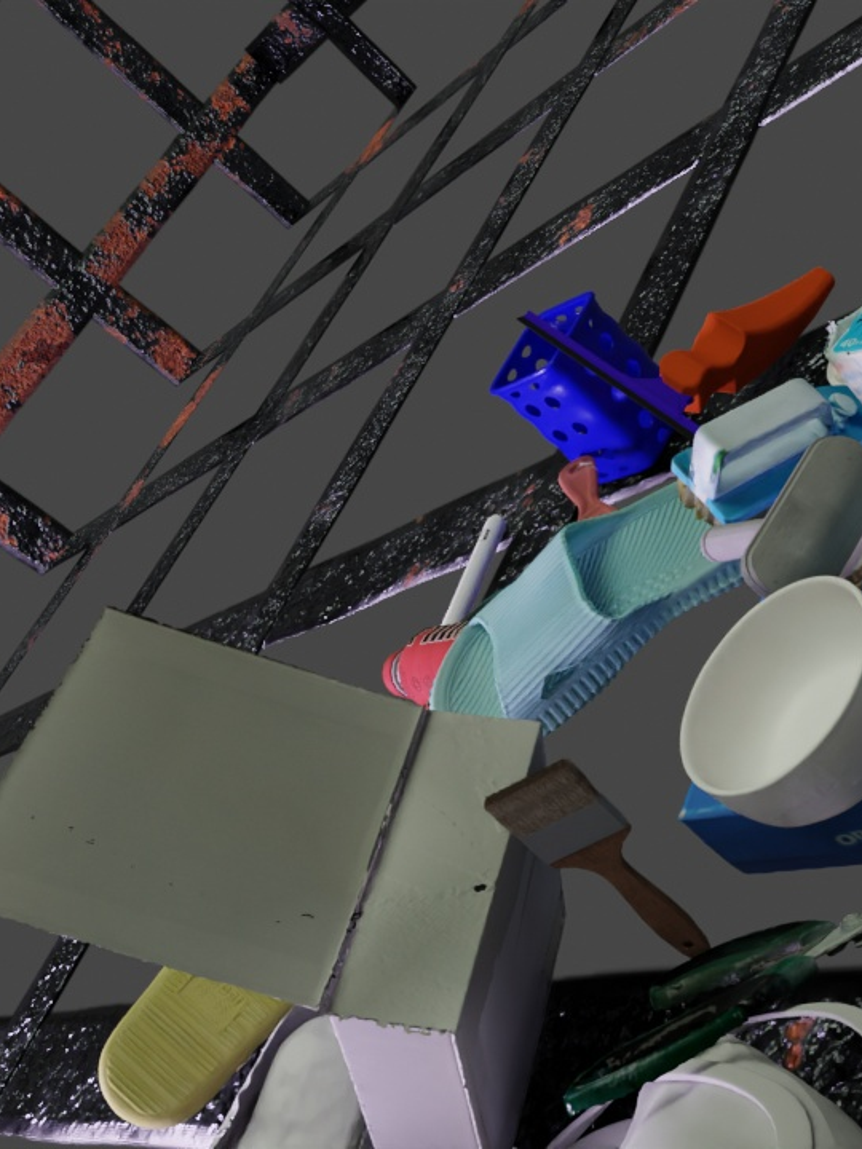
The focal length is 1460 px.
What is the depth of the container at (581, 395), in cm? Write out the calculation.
Opposite edges: (522, 332), (663, 455)
Physical span parallel to the image plane: about 14.0 cm
Apparent span = sqrt((663 - 522)^2 + (455 - 332)^2) = 187 px
Distance from the camera = focal length * physical span / apparent span = 1460 * 14.0 / 187 = 109.3 cm
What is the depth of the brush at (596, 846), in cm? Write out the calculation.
Opposite edges: (521, 779), (698, 955)
Physical span parallel to the image plane: about 11.1 cm
Apparent span = sqrt((698 - 521)^2 + (955 - 779)^2) = 250 px
Distance from the camera = focal length * physical span / apparent span = 1460 * 11.1 / 250 = 64.8 cm
